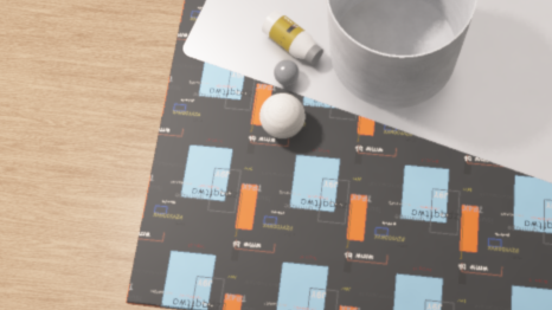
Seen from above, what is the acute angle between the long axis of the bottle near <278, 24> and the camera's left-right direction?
42 degrees
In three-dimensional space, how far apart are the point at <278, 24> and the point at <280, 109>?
0.153 meters
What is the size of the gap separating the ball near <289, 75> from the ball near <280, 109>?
0.025 meters
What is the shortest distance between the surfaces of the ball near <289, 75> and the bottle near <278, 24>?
0.010 meters
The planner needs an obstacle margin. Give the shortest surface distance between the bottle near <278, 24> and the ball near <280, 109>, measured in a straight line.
0.066 meters
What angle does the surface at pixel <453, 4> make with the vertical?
1 degree
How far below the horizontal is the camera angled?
71 degrees
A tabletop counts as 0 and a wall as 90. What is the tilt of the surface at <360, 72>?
89 degrees
